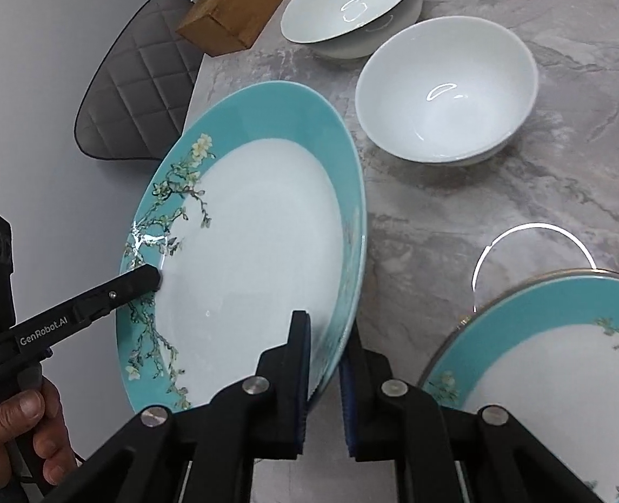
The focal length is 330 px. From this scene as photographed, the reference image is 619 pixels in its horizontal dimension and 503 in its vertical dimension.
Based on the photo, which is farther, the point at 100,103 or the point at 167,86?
the point at 167,86

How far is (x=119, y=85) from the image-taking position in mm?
653

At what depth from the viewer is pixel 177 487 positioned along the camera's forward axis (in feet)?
0.20

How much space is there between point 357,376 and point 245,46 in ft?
1.62

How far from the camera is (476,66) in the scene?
0.19 metres

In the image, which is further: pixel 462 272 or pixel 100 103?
pixel 100 103

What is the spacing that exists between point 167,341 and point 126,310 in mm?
44

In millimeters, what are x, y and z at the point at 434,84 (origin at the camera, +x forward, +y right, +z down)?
(213, 93, -125)

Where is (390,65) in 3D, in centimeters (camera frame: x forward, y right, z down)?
(21.0, 5.8, -13.6)

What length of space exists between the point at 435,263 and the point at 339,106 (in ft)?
0.58

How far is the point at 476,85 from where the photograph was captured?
0.20 m

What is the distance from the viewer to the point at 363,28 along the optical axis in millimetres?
238

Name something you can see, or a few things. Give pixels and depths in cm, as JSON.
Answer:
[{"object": "dark-rimmed white bowl", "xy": [352, 0], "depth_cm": 32.0}, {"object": "wooden tissue box", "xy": [239, 0], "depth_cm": 38.2}, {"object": "teal-rimmed floral plate", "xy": [255, 237], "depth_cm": 19.4}, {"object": "plain white bowl", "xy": [444, 114], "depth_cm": 21.3}]

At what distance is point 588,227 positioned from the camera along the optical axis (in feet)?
0.49

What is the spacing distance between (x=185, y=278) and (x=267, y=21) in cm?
42.6

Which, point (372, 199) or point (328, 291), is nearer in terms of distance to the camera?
point (328, 291)

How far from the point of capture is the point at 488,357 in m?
0.16

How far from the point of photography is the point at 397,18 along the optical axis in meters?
0.23
